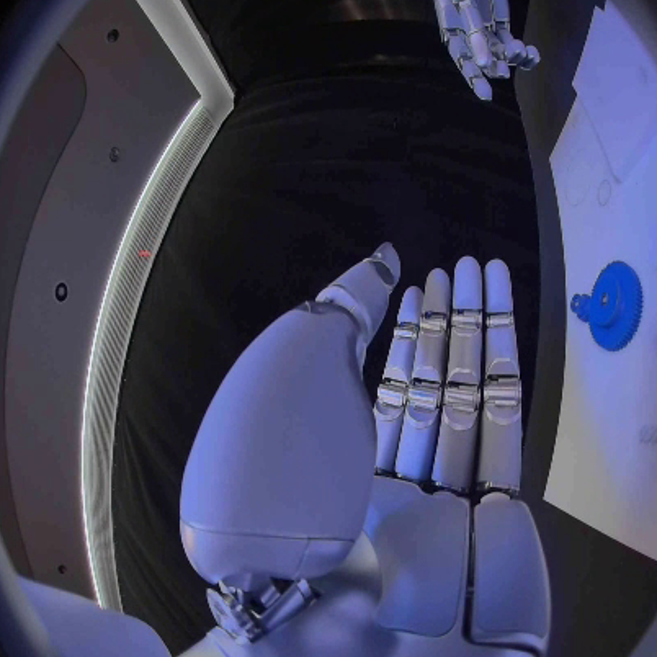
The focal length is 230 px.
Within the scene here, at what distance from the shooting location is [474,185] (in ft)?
1.872

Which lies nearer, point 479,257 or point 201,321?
point 479,257

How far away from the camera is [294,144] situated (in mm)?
939

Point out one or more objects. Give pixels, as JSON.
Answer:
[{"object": "gear", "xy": [615, 306]}, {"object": "board", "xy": [643, 245]}]

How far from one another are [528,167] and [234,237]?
1197 mm

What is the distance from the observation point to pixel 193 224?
3.639 ft

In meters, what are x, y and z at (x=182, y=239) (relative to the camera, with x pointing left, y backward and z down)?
(0.867, -1.125, -0.426)

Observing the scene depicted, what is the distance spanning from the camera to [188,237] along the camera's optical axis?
3.586 feet

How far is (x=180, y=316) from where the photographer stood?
937 mm

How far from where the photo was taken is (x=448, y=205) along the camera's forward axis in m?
0.588

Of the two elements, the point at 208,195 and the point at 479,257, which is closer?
the point at 479,257

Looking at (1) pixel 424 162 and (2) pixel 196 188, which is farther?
(2) pixel 196 188

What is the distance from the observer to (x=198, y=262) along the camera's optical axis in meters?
0.979

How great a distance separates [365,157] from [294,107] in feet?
2.289

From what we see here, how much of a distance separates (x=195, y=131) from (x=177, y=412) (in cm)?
172.9

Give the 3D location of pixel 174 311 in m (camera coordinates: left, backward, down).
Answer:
(0.779, -0.971, -0.078)

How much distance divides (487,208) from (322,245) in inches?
21.37

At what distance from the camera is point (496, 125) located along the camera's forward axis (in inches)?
23.40
